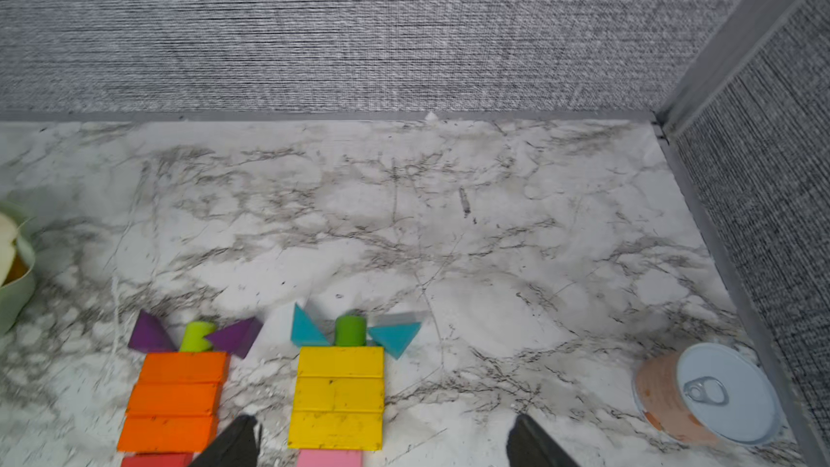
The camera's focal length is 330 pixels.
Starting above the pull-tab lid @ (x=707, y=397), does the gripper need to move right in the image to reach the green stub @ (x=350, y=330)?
no
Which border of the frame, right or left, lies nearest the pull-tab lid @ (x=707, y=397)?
right
